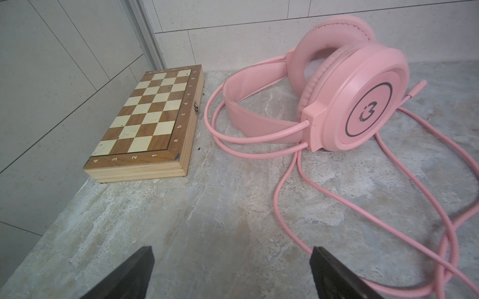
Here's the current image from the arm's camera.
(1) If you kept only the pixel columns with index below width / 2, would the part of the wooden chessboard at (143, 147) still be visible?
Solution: yes
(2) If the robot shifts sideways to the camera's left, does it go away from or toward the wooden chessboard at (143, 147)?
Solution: toward
